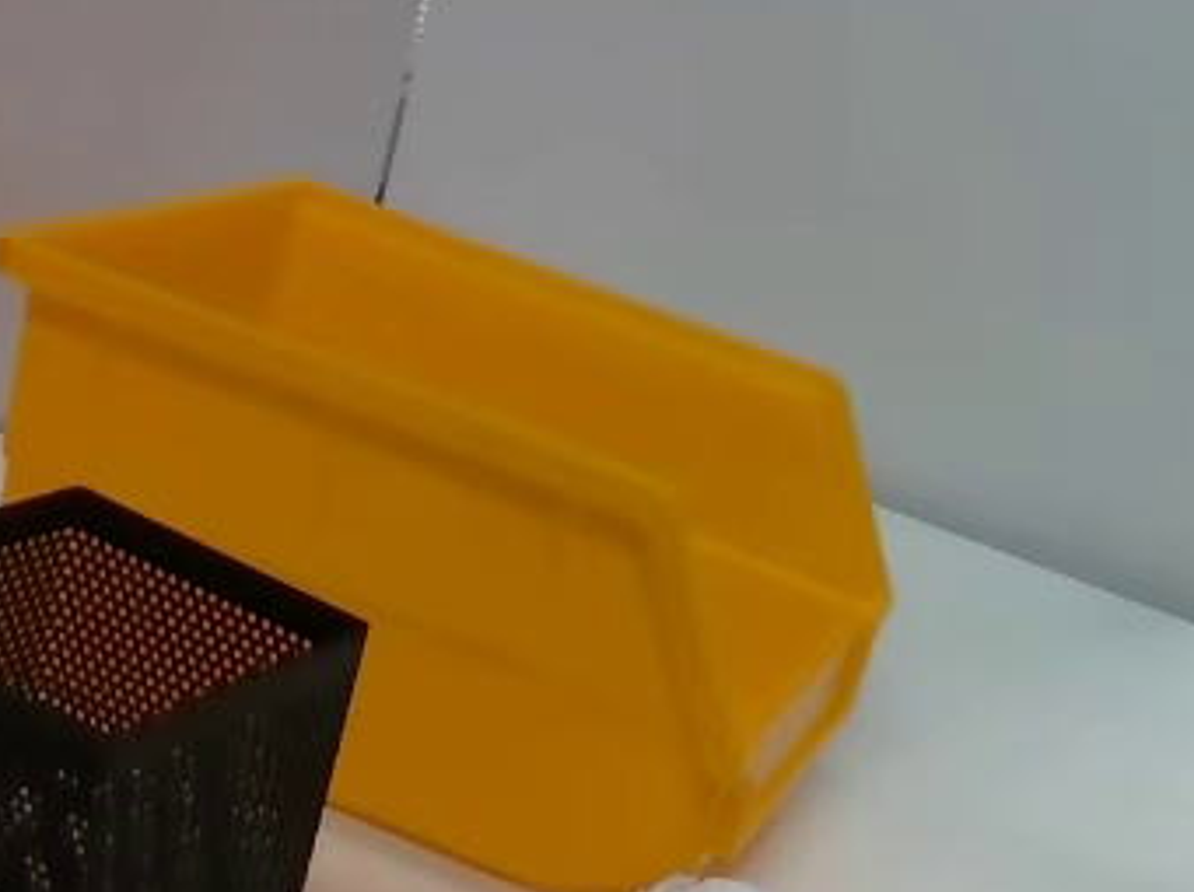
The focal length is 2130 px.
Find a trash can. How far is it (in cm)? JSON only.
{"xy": [442, 512], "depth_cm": 51.0}
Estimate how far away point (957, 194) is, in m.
0.894
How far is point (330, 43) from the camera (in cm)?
85.6
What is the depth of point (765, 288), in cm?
92.2
